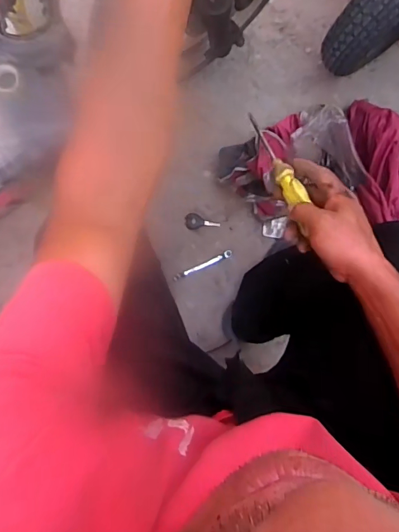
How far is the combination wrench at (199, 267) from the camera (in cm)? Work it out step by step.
Opposite edges: (174, 279), (231, 252)
Physical span across the view ≈ 14.0 cm
Apparent span = sqrt((231 - 174)^2 + (279 - 252)^2) = 63 px
Focal length ≈ 430 px
Depth = focal length * physical span / apparent span = 430 * 14.0 / 63 = 95.6 cm
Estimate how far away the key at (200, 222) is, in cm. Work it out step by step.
Opposite edges: (186, 227), (219, 223)
Physical span across the view ≈ 7.4 cm
Apparent span = sqrt((219 - 186)^2 + (227 - 223)^2) = 33 px
Depth = focal length * physical span / apparent span = 430 * 7.4 / 33 = 96.4 cm
